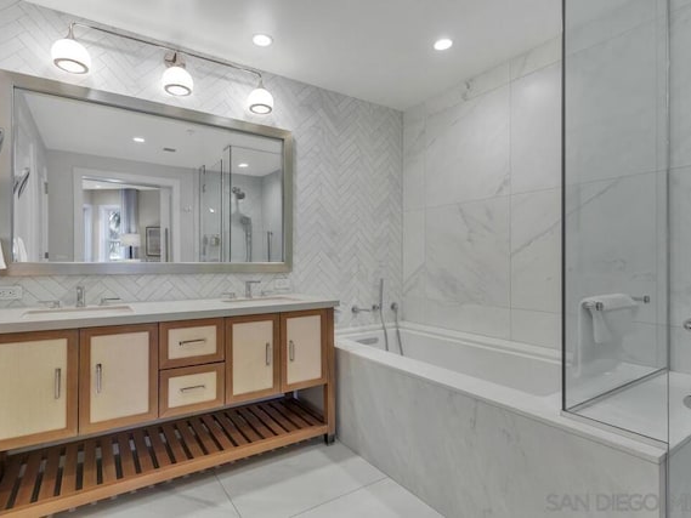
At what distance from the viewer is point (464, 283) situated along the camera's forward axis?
2955 mm

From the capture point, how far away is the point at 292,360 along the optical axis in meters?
2.19

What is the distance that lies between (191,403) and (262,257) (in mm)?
1135

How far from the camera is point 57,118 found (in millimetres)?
2038

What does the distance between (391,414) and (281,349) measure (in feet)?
2.28

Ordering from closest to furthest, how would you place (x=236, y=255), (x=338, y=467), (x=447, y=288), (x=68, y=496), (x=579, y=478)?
(x=579, y=478), (x=68, y=496), (x=338, y=467), (x=236, y=255), (x=447, y=288)

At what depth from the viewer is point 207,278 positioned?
2.49m

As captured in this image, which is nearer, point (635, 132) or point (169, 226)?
point (635, 132)

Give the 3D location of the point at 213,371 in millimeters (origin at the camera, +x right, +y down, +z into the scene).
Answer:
(-686, 583, 1920)

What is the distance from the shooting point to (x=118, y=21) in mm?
2113

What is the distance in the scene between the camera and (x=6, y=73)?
1865 mm

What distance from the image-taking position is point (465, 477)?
1.61 m

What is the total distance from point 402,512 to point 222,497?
0.85 meters

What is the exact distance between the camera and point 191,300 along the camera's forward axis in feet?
7.81

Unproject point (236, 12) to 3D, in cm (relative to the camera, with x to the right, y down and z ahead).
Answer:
(-61, -137, 208)

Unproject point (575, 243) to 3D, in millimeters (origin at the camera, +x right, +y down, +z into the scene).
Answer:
(904, -62, 1531)

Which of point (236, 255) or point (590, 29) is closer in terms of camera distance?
point (590, 29)

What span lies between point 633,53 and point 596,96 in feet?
0.75

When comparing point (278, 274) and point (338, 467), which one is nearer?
point (338, 467)

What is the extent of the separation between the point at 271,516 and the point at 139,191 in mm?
1907

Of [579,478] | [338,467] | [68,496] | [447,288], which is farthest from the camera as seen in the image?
[447,288]

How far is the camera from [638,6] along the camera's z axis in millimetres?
1604

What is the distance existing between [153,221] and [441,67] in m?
2.24
